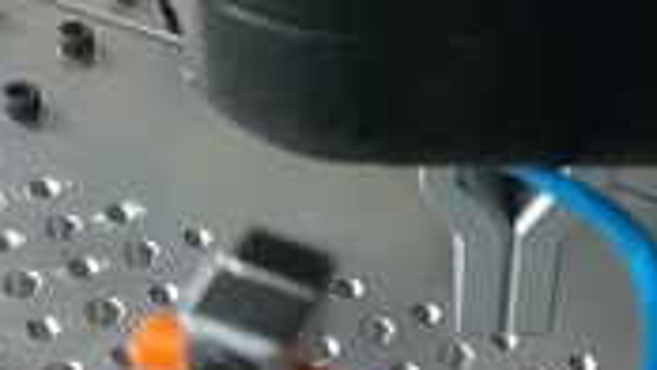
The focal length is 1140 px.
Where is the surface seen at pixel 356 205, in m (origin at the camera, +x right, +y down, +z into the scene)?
(0.008, 0.006, 0.304)

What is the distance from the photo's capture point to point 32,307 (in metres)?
0.266

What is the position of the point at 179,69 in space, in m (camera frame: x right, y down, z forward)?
(-0.042, -0.033, 0.334)

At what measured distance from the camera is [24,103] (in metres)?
0.308

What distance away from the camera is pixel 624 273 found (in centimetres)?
29.8

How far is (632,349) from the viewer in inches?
11.02

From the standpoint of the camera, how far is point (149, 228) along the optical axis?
28.8 centimetres

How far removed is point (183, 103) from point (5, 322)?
0.087 metres

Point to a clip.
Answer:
(247, 315)

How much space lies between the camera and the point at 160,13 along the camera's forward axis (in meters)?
0.349

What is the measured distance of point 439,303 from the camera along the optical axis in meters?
0.284

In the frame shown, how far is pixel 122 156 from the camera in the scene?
305 mm
